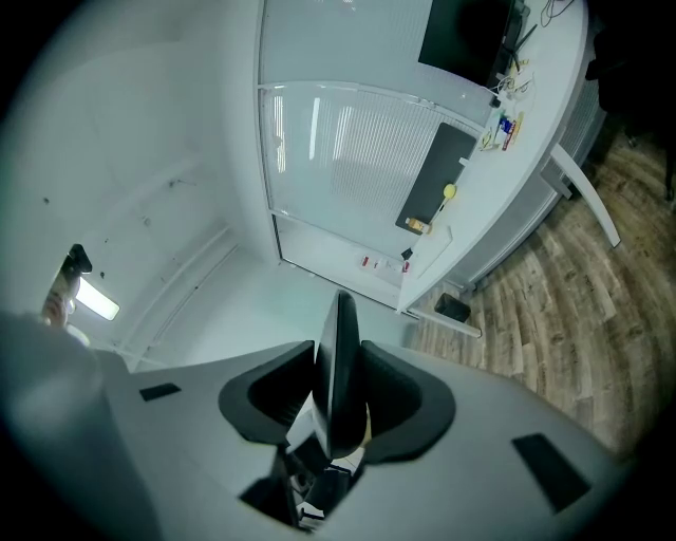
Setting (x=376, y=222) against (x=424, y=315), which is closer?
(x=424, y=315)

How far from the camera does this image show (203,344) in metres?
1.645

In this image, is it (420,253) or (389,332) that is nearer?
(420,253)

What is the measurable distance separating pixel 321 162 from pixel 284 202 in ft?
2.038

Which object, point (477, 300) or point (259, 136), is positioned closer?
point (259, 136)

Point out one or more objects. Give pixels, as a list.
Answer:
- mouse [341,370]

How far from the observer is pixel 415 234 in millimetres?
1145

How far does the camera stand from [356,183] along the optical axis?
1.051 meters

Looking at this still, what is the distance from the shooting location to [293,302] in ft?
6.751

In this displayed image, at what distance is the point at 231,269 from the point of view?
2.222 m

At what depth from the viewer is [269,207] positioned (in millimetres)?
1575

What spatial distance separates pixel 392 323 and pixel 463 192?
1.782 metres

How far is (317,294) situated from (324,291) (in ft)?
0.363

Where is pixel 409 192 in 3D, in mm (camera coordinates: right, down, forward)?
(467, -490, 940)

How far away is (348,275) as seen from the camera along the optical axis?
2.434 meters

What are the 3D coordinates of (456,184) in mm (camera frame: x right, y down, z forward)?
(687, -481, 735)

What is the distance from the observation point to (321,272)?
232.8cm

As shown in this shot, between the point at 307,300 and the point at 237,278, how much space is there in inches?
45.31
